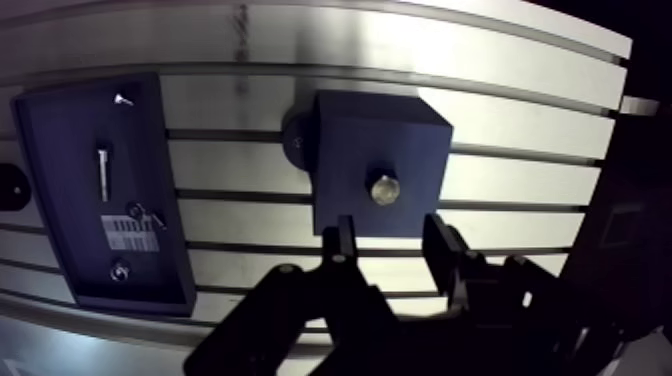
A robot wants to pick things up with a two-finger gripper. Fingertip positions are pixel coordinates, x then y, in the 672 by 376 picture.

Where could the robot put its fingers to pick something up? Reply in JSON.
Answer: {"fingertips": [[86, 182], [129, 156]]}

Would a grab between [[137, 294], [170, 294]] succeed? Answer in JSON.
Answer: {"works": false, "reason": "misses"}

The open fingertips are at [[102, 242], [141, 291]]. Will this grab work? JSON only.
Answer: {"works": false, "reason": "blocked"}

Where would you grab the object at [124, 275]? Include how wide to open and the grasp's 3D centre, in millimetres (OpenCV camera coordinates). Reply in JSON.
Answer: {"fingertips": [[101, 269], [142, 267]], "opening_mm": 46, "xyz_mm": [-183, 71, 313]}

